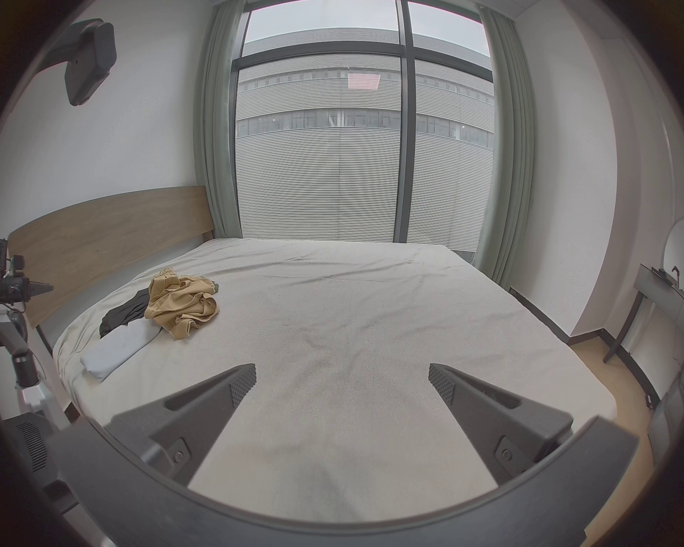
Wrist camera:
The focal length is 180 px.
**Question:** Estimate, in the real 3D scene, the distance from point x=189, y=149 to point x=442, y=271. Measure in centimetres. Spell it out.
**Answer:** two hundred five centimetres

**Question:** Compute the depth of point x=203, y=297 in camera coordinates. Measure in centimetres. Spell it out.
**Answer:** fifty-one centimetres

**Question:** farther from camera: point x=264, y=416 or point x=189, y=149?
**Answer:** point x=189, y=149

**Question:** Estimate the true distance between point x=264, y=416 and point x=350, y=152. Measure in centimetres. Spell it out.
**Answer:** one hundred fifty-eight centimetres

